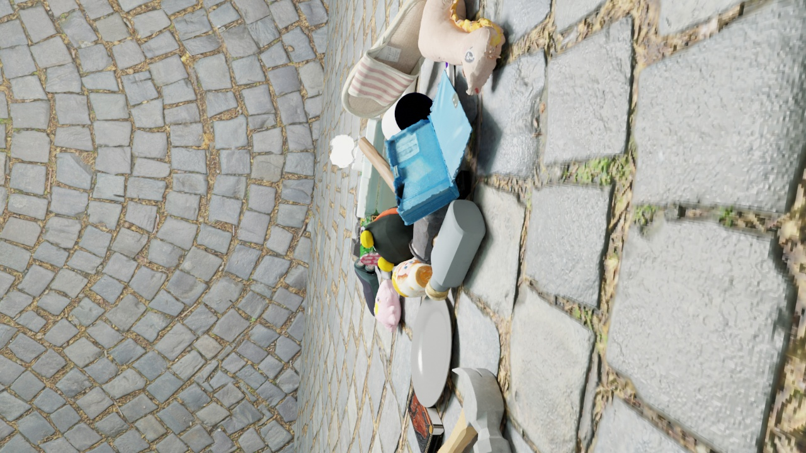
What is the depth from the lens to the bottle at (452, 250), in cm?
81.2
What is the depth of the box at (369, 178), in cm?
114.3
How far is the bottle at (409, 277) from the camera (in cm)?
94.4
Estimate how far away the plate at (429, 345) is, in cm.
90.6
